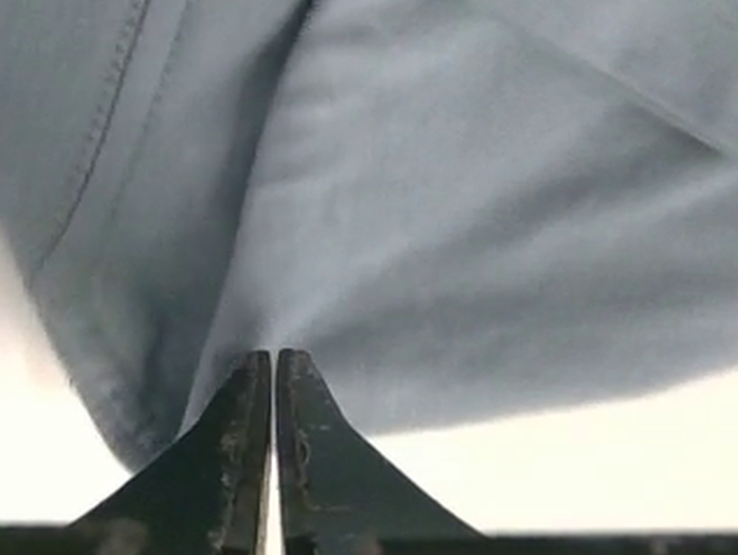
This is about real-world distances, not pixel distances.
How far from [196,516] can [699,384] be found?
161 mm

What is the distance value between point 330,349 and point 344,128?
42 millimetres

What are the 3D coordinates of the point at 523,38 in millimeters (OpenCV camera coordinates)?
(24, -38, 146)

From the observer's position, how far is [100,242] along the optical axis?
0.476 feet

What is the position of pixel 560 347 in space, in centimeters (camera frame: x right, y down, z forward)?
(3.5, 1.3, 17.2)

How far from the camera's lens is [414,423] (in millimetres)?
176

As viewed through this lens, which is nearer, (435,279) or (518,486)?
(435,279)

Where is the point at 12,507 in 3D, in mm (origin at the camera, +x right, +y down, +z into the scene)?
(-68, 44, 168)

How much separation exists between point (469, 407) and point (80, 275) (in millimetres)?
77

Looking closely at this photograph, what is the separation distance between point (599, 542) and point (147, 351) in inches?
5.15

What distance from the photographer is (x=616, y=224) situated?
6.51 inches

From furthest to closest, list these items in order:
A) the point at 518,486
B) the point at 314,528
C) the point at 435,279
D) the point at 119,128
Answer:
the point at 518,486
the point at 435,279
the point at 119,128
the point at 314,528

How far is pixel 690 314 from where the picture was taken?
0.567ft

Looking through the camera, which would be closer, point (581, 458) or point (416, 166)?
point (416, 166)

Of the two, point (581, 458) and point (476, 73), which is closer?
point (476, 73)

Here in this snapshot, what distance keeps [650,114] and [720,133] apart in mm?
12

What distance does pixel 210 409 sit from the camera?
114 mm

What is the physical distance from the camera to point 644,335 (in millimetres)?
173

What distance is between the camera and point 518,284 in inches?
6.58

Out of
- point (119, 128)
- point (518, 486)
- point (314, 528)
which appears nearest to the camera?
point (314, 528)

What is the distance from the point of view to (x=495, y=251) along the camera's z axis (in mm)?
164

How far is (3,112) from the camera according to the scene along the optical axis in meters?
0.129

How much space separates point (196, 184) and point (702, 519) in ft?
0.551
